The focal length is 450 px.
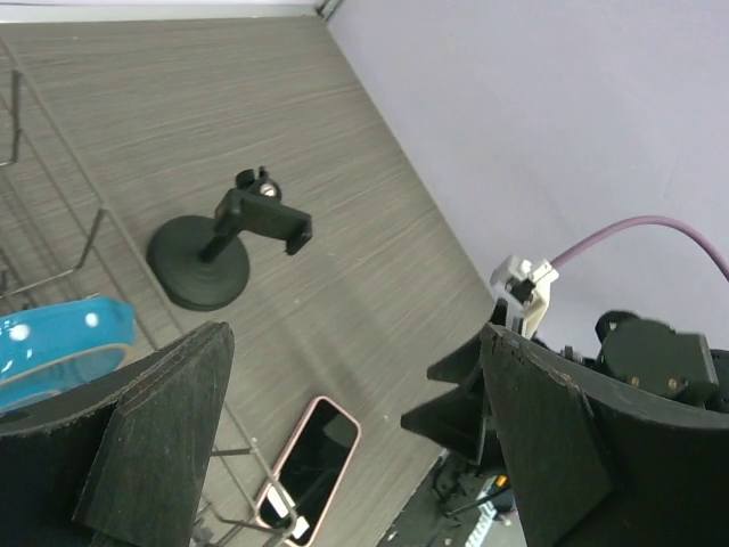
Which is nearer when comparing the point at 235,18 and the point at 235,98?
the point at 235,98

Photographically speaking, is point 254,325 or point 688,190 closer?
point 254,325

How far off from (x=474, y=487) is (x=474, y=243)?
433 millimetres

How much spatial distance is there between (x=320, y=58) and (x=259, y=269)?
429 millimetres

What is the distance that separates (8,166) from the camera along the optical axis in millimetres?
421

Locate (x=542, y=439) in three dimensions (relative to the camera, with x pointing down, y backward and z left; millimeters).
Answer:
(36, -99, -40)

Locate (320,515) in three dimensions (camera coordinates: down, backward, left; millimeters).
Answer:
(260, -482, 49)

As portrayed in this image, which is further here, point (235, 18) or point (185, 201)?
point (235, 18)

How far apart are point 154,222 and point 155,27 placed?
0.28 metres

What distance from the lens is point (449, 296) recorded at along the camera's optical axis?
0.76m

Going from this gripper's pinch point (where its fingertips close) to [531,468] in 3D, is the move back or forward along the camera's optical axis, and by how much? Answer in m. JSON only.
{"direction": "back", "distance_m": 0.043}

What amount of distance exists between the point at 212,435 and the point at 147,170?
459mm

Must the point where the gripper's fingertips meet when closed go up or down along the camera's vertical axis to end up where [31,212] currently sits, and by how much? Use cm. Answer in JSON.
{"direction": "up", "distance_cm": 7.8}

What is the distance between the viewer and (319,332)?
1.876 feet

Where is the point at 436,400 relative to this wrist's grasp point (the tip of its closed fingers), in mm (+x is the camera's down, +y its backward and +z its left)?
(92, -246, -66)

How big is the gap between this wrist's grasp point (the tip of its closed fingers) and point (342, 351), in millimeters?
441

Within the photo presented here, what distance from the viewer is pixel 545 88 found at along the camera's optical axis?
679 mm

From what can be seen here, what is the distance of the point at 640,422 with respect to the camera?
0.07 metres

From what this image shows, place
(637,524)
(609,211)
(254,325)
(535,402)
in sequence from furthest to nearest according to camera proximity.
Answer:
(609,211) > (254,325) > (535,402) > (637,524)

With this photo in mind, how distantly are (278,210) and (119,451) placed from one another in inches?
11.31

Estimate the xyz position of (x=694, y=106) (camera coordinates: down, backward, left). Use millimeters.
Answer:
(-222, -580, -431)

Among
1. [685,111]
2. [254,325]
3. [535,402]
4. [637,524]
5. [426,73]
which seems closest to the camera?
[637,524]

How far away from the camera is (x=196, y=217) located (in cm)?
50.8

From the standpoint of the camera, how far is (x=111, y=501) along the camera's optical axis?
7.7 cm

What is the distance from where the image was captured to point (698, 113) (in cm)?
58.0

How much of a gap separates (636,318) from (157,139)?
52.4 centimetres

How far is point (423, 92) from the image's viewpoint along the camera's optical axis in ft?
2.63
